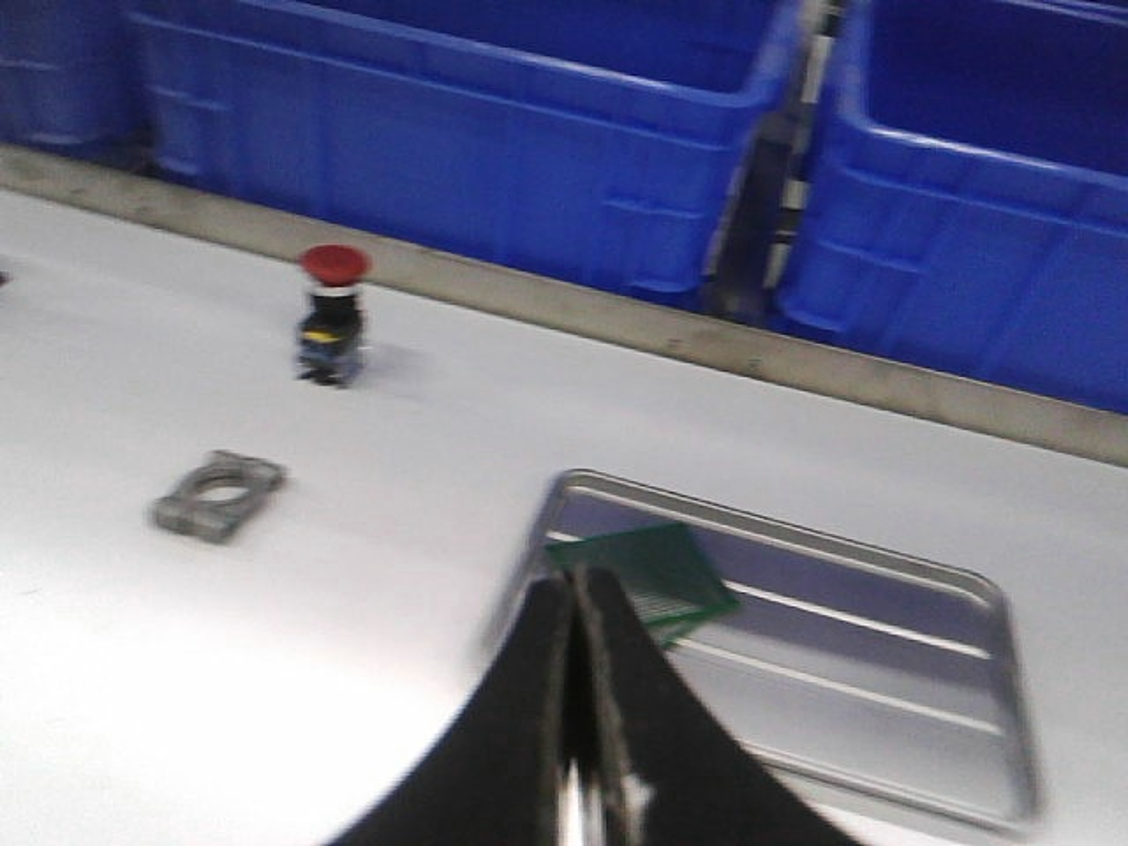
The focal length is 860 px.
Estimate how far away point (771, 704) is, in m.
0.361
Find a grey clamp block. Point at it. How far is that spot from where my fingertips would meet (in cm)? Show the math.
Where the fingertips would meet: pixel (576, 639), depth ≈ 11.7 cm
Grey clamp block: pixel (185, 512), depth ≈ 39.2 cm
Forward = object depth − fingertip depth = 39.2 − 11.7 = 27.5 cm
Right of the fingertips ≈ -17.5 cm
Down from the fingertips ≈ 1.7 cm
Distance = √(forward² + right² + down²) = √(27.5² + (-17.5)² + 1.7²) = 32.6 cm
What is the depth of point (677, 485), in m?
0.474
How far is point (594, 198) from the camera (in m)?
0.537
